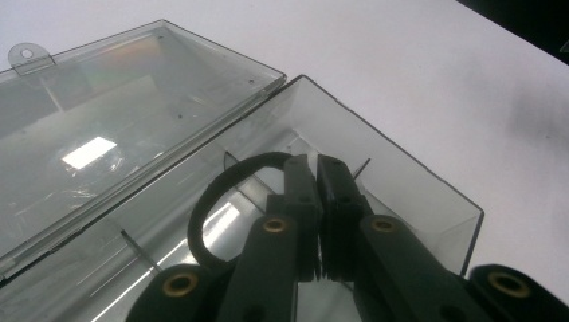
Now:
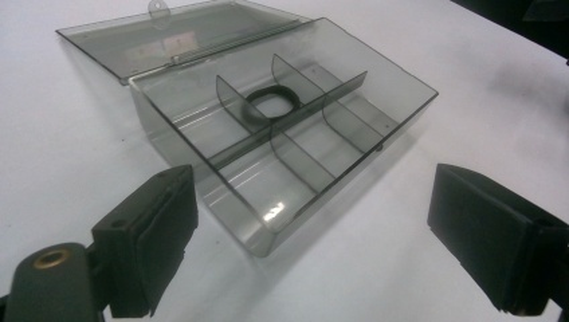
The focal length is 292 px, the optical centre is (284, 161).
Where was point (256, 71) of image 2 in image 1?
[199, 179]
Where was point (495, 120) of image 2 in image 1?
[525, 186]
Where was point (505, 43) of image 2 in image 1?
[514, 54]
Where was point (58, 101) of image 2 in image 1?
out of view
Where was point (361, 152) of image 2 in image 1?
hidden
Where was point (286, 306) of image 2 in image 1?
out of view
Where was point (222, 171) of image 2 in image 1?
out of view
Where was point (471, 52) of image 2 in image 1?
[481, 75]
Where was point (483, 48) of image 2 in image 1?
[493, 66]
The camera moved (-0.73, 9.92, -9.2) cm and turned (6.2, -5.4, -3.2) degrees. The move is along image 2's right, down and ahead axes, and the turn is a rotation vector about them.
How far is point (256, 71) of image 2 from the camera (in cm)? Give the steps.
Match in image 1: (199, 179)
Lens distortion: small
Corrected for the turn = (199, 179) rotated by (-6.2, 5.4, 3.2) degrees = (226, 206)
Parallax in y = 206 - 71 = 135 px
Pixels from centre = 206 - 161 = 45 px
Depth = (focal length * move down - pixels from centre * move ahead) / parallax = (292 * 9.92 - 45 * (-9.2)) / 135 = (2896.64 - (-414)) / 135 = 3310.64 / 135 = 24.5 cm
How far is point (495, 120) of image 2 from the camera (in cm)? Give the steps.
Match in image 1: (525, 186)
Lens distortion: small
Corrected for the turn = (525, 186) rotated by (-6.2, 5.4, 3.2) degrees = (578, 238)
Parallax in y = 238 - 120 = 118 px
Pixels from centre = 238 - 161 = 77 px
Depth = (focal length * move down - pixels from centre * move ahead) / parallax = (292 * 9.92 - 77 * (-9.2)) / 118 = (2896.64 - (-708.4)) / 118 = 3605.04 / 118 = 30.6 cm
